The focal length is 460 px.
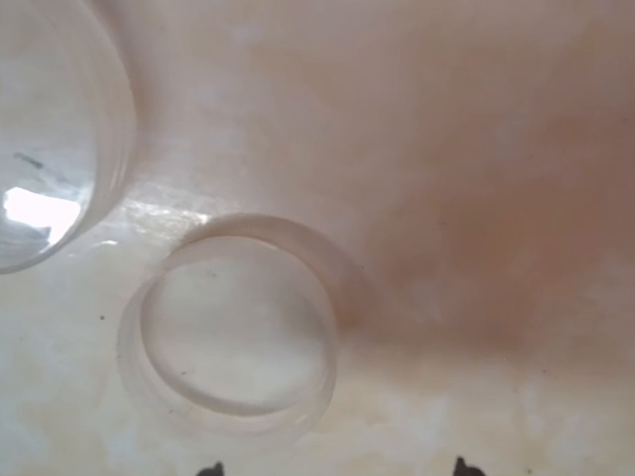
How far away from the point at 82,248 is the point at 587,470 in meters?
0.159

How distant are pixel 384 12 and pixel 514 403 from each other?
0.106 metres

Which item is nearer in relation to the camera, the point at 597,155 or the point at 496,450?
the point at 597,155

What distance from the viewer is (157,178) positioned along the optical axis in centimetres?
11.4

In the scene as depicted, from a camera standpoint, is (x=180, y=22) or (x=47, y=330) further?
(x=47, y=330)

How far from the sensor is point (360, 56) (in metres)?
0.102

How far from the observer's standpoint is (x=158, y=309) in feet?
0.415

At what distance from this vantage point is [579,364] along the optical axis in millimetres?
128

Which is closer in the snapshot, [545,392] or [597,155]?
[597,155]

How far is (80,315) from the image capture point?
12.8 centimetres

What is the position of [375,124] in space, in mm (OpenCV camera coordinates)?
(14, -25, 107)

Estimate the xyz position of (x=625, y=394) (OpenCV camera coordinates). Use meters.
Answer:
(0.089, 0.042, 0.131)

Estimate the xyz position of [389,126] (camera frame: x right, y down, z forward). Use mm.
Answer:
(17, -24, 107)

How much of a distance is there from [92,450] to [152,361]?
38 millimetres

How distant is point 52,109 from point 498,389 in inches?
5.29

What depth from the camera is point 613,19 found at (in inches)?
3.83

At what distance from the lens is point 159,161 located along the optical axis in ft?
0.368

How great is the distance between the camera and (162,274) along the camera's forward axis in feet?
0.403

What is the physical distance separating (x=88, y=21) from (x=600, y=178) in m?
0.122

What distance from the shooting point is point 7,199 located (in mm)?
117

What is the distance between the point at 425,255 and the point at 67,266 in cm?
9.3
